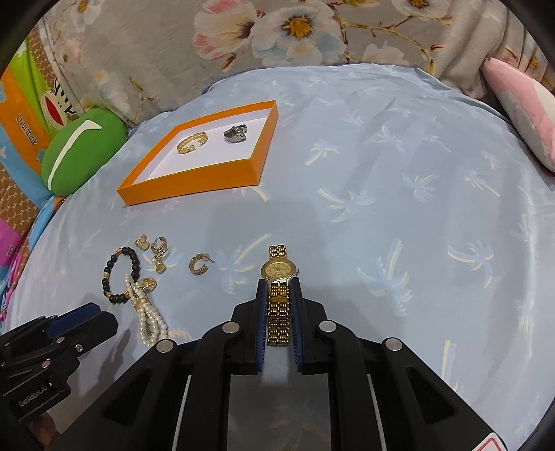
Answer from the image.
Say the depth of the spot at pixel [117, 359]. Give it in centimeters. ~11.2 centimeters.
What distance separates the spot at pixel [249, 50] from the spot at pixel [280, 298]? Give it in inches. ~21.8 inches.
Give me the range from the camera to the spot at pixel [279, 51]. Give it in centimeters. ~38.2 centimeters.
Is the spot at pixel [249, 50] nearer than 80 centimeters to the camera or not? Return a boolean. True
